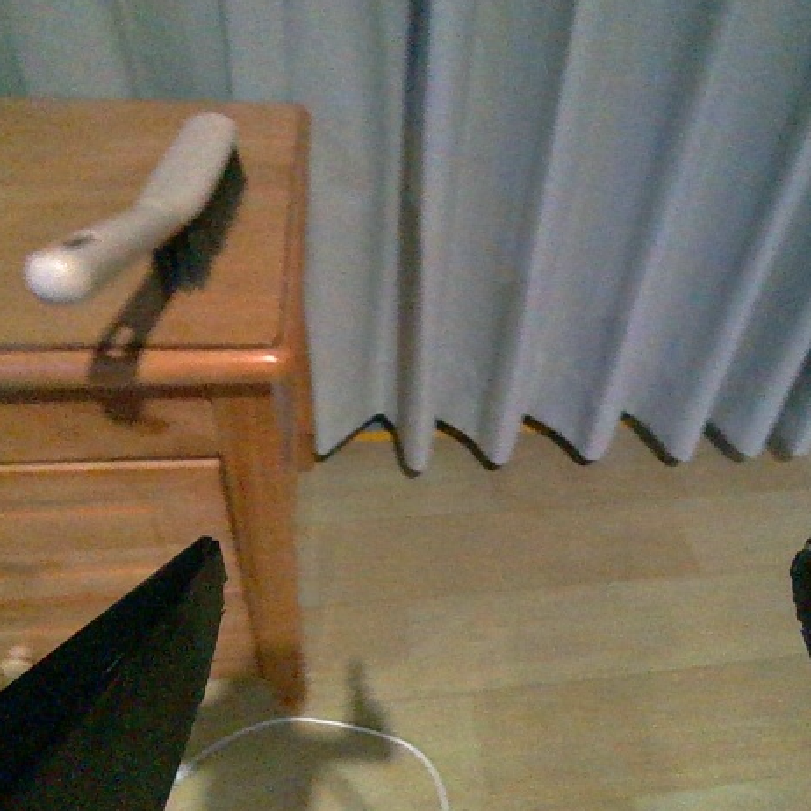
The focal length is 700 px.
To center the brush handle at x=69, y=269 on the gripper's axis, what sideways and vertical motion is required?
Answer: Left: 6.4 in, down: 0.9 in.
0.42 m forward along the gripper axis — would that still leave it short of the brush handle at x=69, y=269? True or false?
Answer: False.
